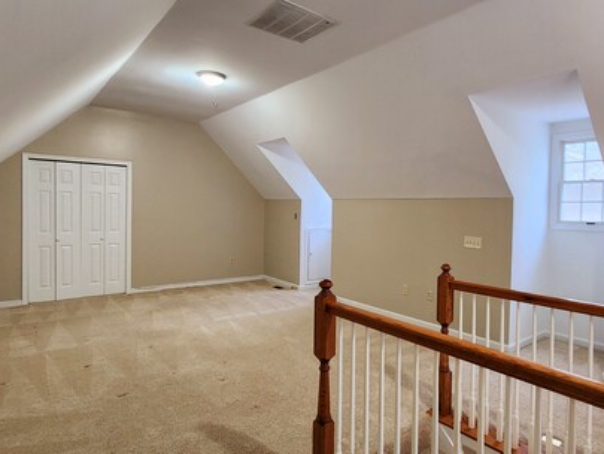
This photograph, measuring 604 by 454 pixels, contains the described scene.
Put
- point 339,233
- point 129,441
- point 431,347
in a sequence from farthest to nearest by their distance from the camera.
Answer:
point 339,233
point 129,441
point 431,347

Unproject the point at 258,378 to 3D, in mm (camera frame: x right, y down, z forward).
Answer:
(-307, 1161, 3303)

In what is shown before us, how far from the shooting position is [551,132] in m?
3.78

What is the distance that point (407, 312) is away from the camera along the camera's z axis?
4.69 meters

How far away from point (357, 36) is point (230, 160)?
448 centimetres

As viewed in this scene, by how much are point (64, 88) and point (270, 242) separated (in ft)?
14.5

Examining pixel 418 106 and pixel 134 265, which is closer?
pixel 418 106

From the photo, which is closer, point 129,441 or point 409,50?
point 129,441

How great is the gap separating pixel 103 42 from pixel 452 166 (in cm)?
285

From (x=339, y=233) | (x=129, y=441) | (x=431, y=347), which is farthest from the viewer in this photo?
(x=339, y=233)

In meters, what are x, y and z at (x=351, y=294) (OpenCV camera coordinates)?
(0.69, 0.92, 5.61)

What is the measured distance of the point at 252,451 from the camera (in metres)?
2.35

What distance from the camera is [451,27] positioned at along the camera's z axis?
8.68 feet

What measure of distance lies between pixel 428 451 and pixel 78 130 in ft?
19.1

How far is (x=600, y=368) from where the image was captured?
3.16 m

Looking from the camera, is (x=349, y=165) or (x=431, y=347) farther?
(x=349, y=165)

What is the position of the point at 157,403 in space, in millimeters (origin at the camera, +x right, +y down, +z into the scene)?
(-935, 1179, 2983)

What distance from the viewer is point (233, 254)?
734cm

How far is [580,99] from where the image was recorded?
3005 mm

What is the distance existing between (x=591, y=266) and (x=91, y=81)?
4768 millimetres

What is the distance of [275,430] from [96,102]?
5.00 meters

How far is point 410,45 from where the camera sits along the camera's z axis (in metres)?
2.97

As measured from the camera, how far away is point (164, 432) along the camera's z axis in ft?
8.58
